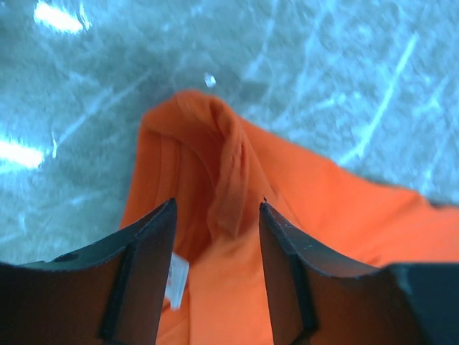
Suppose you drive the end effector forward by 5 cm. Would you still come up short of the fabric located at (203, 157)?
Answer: no
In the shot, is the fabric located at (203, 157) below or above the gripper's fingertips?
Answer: above
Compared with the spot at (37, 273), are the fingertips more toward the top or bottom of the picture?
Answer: top
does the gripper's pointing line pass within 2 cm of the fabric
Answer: yes
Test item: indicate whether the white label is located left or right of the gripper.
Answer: left
